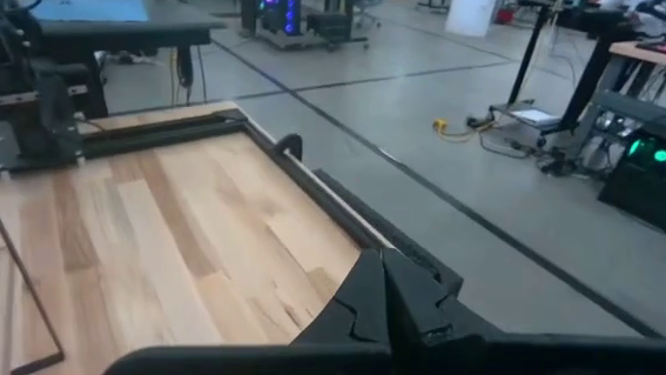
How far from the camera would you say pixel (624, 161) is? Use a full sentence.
Measured from the camera, pixel (624, 161) is 2388 millimetres away.

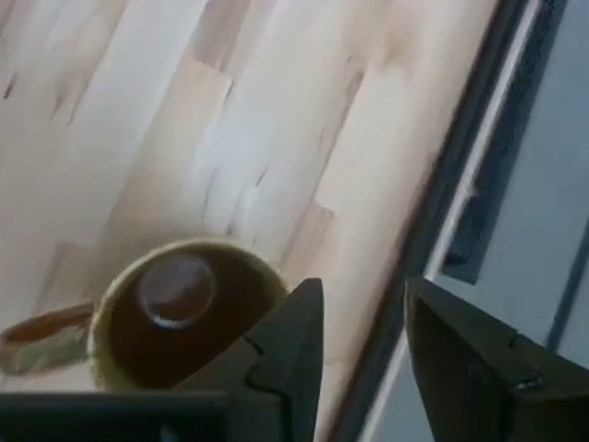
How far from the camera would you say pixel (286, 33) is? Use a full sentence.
Measured from the camera, pixel (286, 33) is 347 millimetres away.

